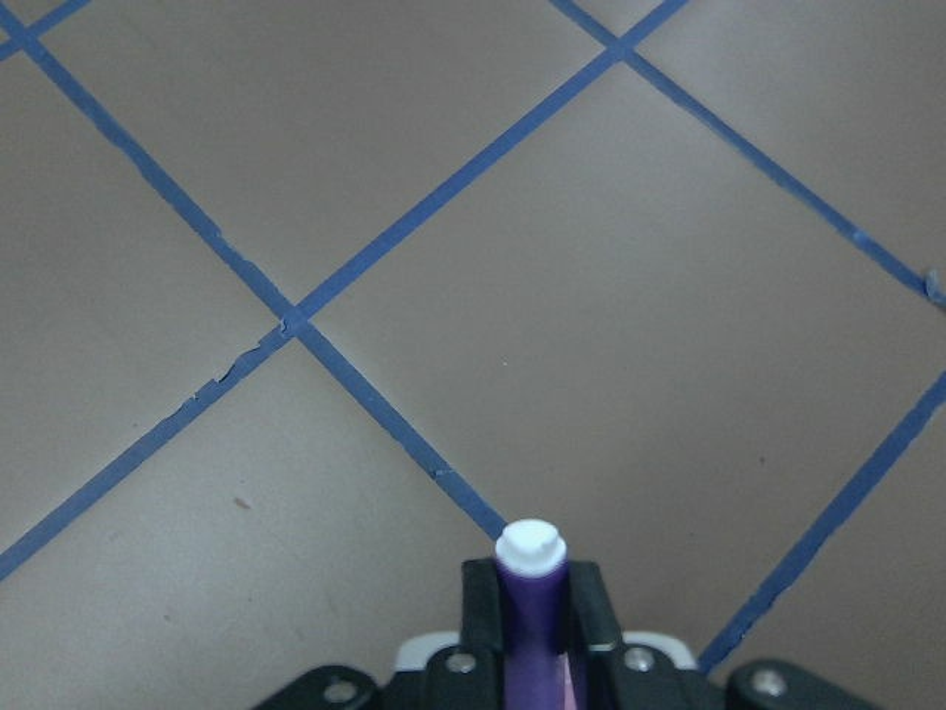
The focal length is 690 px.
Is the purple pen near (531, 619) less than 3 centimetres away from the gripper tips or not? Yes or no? yes
